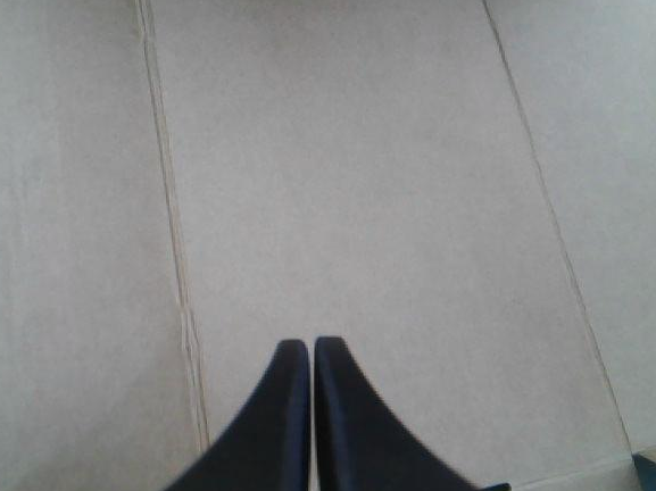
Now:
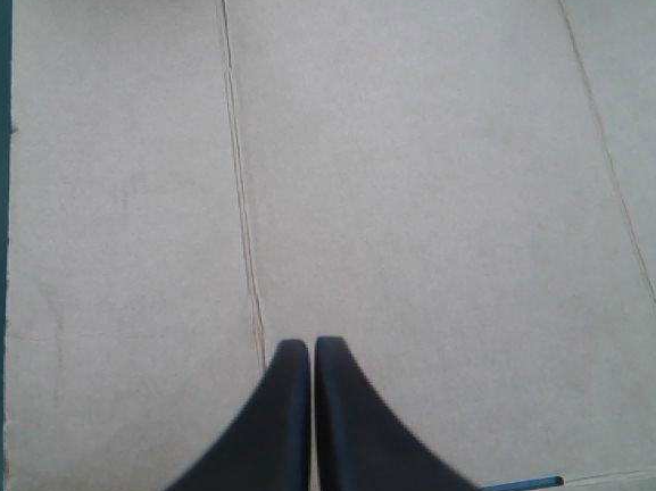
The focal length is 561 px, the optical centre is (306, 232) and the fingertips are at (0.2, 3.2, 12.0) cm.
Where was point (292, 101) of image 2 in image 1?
[227, 85]
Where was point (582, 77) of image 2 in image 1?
[512, 87]
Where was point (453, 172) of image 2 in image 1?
[397, 173]
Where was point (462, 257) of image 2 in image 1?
[409, 262]
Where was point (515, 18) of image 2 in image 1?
[450, 23]
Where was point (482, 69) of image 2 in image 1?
[421, 71]
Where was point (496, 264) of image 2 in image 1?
[441, 269]
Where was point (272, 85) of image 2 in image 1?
[207, 70]
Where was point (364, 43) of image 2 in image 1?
[302, 31]
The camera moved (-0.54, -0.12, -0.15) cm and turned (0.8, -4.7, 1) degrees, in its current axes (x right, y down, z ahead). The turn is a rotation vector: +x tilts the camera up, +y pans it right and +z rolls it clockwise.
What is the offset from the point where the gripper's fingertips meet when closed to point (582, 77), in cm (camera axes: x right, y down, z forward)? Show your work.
Match in image 1: (512, 87)
Lens distortion: small, but the shift is too small to rely on once the turn is undone
Estimated depth ≈ 29.3 cm
Right of the camera ≈ 14.2 cm
Down from the camera ≈ -8.0 cm
Offset = (right, down, depth) - fingertips = (14.2, -8.0, 29.3) - (0.2, 3.2, 12.0) = (14.0, -11.2, 17.3) cm
Between the fingers? no
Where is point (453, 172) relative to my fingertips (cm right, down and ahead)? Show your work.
Match in image 1: (397, 173)
Lens distortion: small
With the camera's turn undone = (397, 173) rotated by (-0.8, 4.7, -1) degrees = (444, 178)
Shift in x = 444 - 453 = -9 px, too small to triangulate
Estimated depth ≈ 27.7 cm
Right of the camera = (x - centre x) · depth / focal length = (453 - 306) · 27.7 / 561 = 7.3 cm
Down from the camera = (y - centre y) · depth / focal length = (172 - 232) · 27.7 / 561 = -3.0 cm
Offset = (right, down, depth) - fingertips = (7.3, -3.0, 27.7) - (0.2, 3.2, 12.0) = (7.1, -6.2, 15.7) cm
Between the fingers? no
